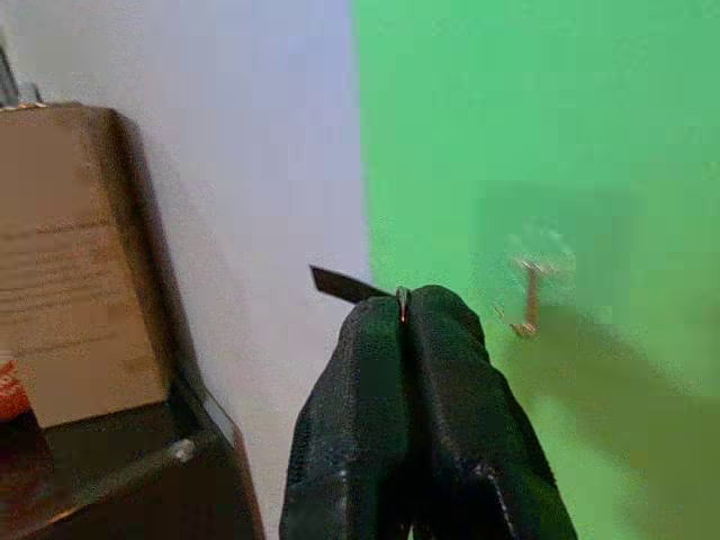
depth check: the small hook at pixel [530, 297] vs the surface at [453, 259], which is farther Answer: surface at [453, 259]
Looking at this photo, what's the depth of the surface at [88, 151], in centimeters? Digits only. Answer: 50.5
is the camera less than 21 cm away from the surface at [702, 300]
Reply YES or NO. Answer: YES
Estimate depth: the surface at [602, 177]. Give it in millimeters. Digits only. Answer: 122
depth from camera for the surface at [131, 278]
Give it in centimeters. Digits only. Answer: 55.3
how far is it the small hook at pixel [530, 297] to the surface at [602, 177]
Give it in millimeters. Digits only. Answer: 45
